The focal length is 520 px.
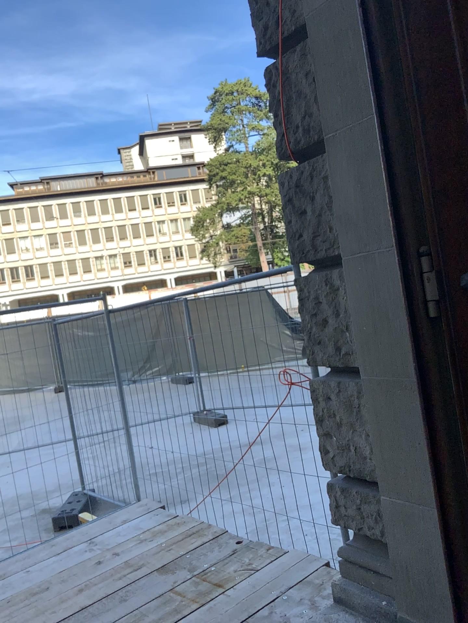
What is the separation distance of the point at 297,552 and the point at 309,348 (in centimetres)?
158

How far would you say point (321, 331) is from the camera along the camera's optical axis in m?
2.46

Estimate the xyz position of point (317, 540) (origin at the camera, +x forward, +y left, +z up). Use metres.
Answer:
(3.83, -0.62, -1.73)

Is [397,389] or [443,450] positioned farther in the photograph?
[397,389]

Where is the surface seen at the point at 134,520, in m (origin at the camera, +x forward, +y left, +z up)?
(3.92, 0.74, -1.63)

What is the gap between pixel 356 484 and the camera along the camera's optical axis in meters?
2.39

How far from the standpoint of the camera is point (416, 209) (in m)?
1.69

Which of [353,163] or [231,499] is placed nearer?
[353,163]

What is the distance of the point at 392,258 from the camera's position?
198cm

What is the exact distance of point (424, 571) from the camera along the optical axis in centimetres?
199

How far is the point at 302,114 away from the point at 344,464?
1598 mm

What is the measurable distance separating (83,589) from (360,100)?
3.01 metres

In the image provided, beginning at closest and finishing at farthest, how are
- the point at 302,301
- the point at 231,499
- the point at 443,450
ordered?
the point at 443,450
the point at 302,301
the point at 231,499

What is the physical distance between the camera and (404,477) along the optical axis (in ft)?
6.65

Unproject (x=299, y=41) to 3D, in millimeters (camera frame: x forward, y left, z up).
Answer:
(2248, -289, 1136)

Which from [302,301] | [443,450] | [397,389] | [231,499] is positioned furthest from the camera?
[231,499]

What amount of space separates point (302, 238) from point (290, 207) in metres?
0.18

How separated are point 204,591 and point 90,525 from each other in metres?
1.52

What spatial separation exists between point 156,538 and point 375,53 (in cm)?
323

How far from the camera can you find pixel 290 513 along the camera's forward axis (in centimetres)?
435

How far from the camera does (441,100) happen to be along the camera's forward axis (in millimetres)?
1608

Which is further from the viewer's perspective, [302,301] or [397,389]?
[302,301]

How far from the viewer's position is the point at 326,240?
2348 mm
